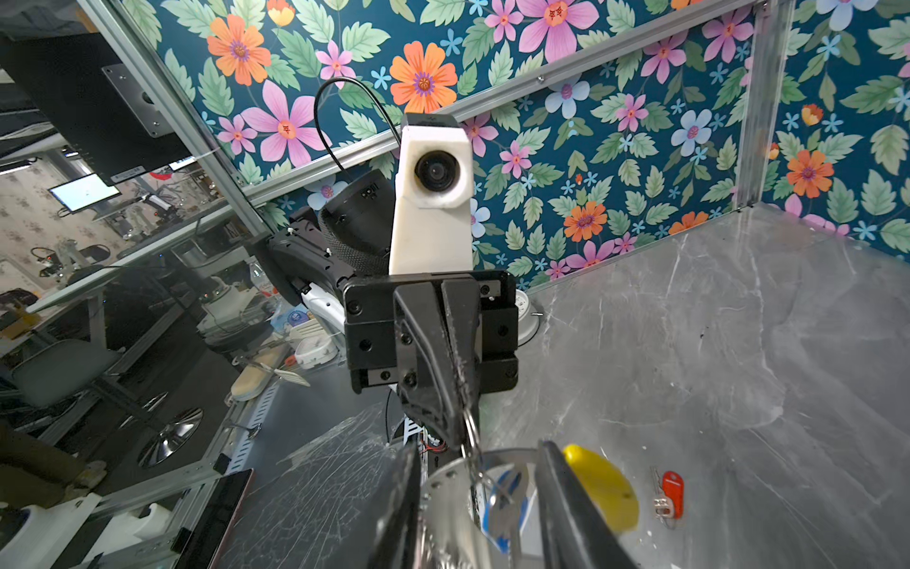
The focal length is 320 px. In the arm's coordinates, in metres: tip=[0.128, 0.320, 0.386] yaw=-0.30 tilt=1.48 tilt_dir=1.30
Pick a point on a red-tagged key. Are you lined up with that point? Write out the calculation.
Red-tagged key: at (674, 487)
Going straight down, the gripper lands: below the picture
Offset right in the picture ≈ 0.132 m
Offset up in the picture ≈ 0.138 m
Picture right, in the arm's axes = (cos(yaw), sin(yaw)) = (cos(-0.30), sin(-0.30)) = (0.955, -0.296)
Picture up, in the arm's axes = (-sin(yaw), cos(yaw)) = (0.296, 0.955)
Move = offset right × picture right + offset up × picture up = 0.132 × (0.955, -0.296) + 0.138 × (0.296, 0.955) = (0.167, 0.093) m
Target = tip + move = (0.128, 0.320) + (0.167, 0.093) = (0.295, 0.413) m
Length of the move = √(0.167² + 0.093²) = 0.191 m
Lined up (within 0.02 m)? 0.191 ≥ 0.02, so no
